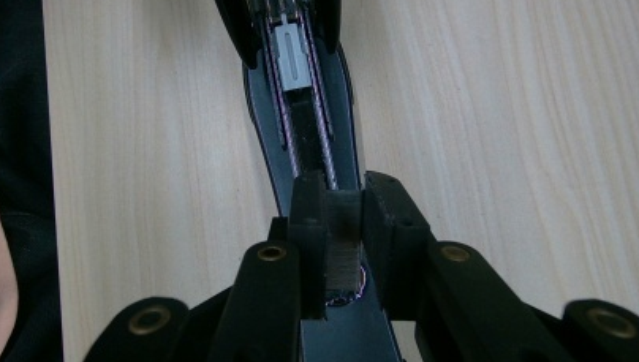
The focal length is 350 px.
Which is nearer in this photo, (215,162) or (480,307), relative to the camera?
(480,307)

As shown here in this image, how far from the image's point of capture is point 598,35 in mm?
186

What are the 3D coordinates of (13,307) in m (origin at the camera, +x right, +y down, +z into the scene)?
(-0.179, 0.074, 0.197)

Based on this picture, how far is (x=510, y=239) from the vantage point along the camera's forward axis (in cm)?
17.6

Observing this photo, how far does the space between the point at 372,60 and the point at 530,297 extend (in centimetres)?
14.6

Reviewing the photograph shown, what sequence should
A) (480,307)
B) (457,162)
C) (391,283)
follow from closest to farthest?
(480,307) → (391,283) → (457,162)

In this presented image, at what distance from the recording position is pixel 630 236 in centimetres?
17.5

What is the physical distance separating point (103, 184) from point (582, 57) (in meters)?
0.266

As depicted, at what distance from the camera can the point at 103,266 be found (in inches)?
7.02

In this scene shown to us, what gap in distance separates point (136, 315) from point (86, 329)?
0.518ft

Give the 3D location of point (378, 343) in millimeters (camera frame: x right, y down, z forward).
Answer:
(27, 74, 158)

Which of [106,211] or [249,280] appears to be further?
[106,211]

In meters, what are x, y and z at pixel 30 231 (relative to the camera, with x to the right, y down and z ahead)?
(-0.172, 0.030, 0.201)

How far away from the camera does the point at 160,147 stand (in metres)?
0.184

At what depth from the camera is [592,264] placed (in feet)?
0.571

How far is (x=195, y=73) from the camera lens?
18.8 cm

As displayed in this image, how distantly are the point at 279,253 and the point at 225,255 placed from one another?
0.371 feet

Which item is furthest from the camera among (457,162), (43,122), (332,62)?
(43,122)

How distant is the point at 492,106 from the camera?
0.600 ft

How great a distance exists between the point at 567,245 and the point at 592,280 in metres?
0.020

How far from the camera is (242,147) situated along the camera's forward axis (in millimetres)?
183

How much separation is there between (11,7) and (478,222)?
0.300 m

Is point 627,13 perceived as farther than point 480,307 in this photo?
Yes
